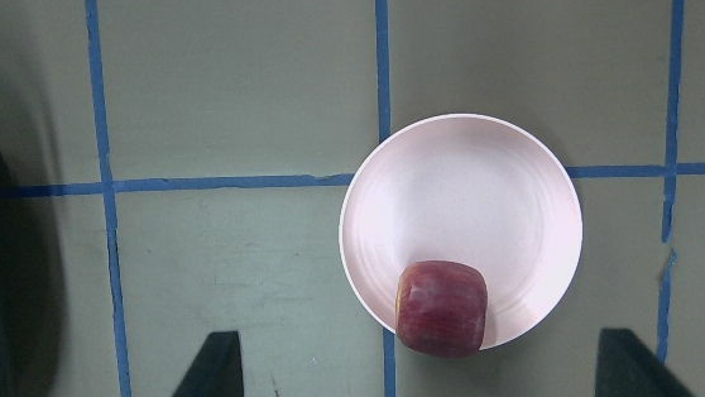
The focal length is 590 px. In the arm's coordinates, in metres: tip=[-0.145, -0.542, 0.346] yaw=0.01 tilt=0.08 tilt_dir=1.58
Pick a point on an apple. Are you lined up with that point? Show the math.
Apple: pixel (441, 307)
Spot straight below the gripper: (399, 197)
Offset right in the picture ≈ 0.030 m
Offset up in the picture ≈ -0.075 m
Picture right, in the arm's axes = (cos(yaw), sin(yaw)) = (cos(0.01), sin(0.01)) = (1.000, 0.010)
Picture up, in the arm's axes = (-sin(yaw), cos(yaw)) = (-0.010, 1.000)
Move = offset right × picture right + offset up × picture up = 0.030 × (1.000, 0.010) + (-0.075) × (-0.010, 1.000) = (0.031, -0.075) m
Target = tip + move = (-0.145, -0.542) + (0.031, -0.075) = (-0.114, -0.617) m
Distance to move = √(0.031² + (-0.075)²) = 0.081 m
Lined up (within 0.02 m)? 0.081 ≥ 0.02, so no
